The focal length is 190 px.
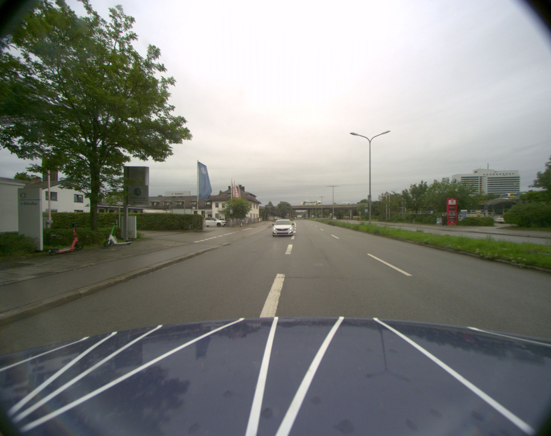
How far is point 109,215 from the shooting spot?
20155mm

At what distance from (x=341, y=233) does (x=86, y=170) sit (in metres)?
18.2

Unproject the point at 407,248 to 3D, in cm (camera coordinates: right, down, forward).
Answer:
(629, 134, 928)

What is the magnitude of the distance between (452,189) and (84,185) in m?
45.1

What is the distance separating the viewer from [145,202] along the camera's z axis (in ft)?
39.9

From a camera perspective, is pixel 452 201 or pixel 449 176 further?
pixel 449 176

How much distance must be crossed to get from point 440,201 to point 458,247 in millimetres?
32930

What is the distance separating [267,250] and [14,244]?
31.0 ft

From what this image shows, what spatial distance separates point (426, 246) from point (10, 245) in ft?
56.3

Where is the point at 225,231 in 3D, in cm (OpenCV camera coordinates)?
(-567, 127, 2160)

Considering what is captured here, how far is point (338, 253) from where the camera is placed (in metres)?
8.55

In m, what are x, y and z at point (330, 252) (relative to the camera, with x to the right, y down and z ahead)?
(2.42, 1.47, 8.76)

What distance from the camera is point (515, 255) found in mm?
5724

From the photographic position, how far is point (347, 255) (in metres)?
8.18

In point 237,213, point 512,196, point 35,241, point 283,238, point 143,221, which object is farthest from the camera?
point 512,196

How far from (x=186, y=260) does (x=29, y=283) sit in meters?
4.02

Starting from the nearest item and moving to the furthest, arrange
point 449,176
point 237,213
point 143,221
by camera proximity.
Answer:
point 143,221
point 237,213
point 449,176

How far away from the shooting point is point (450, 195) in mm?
32362

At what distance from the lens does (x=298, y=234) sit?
1846 cm

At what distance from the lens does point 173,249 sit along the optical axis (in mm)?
10269

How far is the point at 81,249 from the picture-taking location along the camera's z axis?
8302mm

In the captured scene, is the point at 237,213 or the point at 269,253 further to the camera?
the point at 237,213

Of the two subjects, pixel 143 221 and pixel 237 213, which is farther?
pixel 237 213
